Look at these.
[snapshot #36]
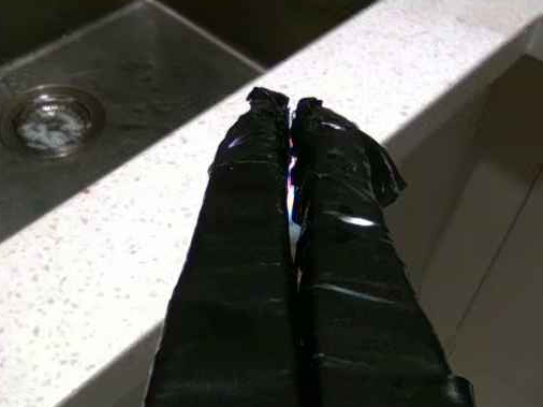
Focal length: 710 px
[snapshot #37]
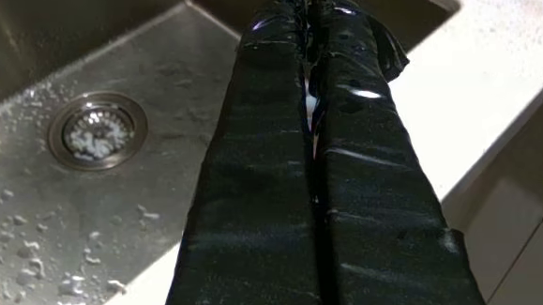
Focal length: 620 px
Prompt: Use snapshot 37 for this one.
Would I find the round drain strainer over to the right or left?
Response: Left.

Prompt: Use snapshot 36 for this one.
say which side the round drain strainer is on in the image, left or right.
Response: Left.

